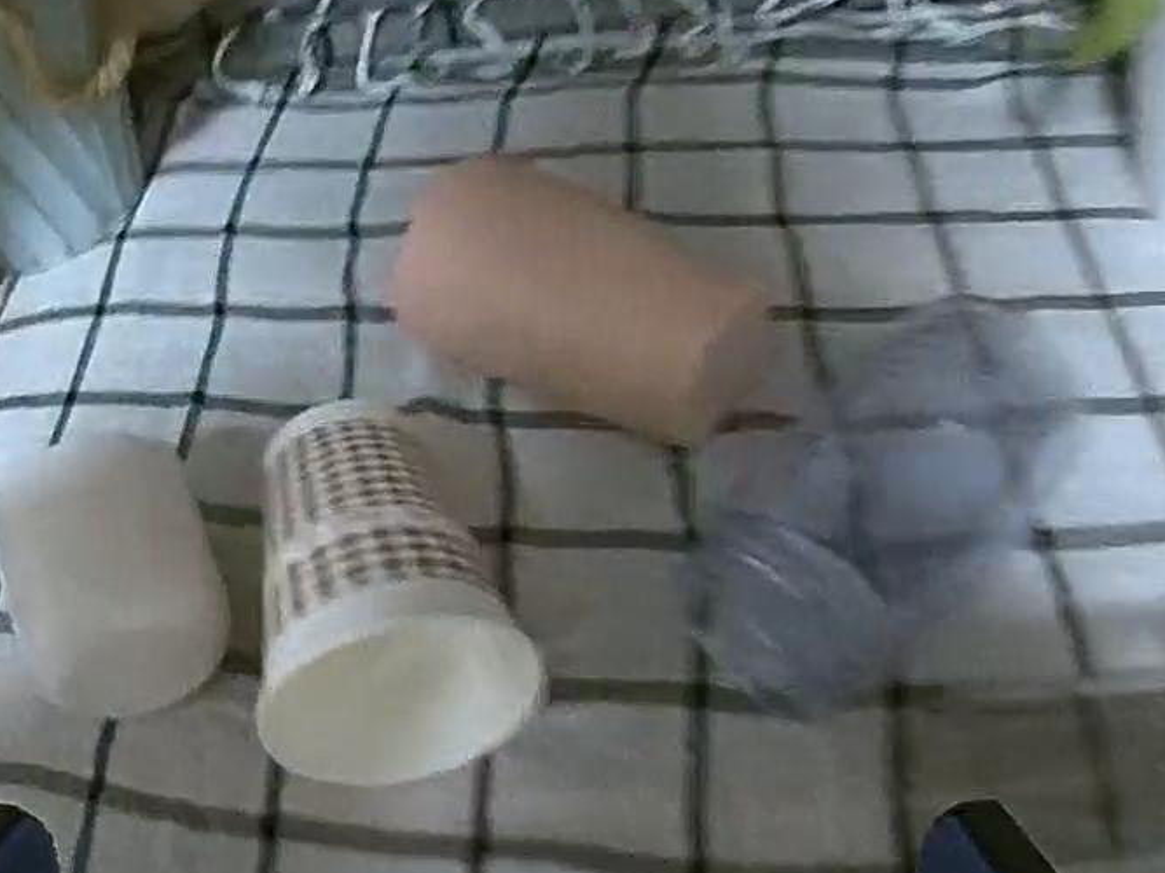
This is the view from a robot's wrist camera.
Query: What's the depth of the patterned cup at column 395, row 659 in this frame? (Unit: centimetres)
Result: About 25.9 cm
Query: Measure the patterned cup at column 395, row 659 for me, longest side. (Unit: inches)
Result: About 3.8 in
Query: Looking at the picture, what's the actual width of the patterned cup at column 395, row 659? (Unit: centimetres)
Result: About 6.1 cm
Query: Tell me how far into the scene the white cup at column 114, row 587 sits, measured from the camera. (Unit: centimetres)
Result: About 28.3 cm
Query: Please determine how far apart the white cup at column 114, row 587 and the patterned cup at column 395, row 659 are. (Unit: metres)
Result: About 0.085 m
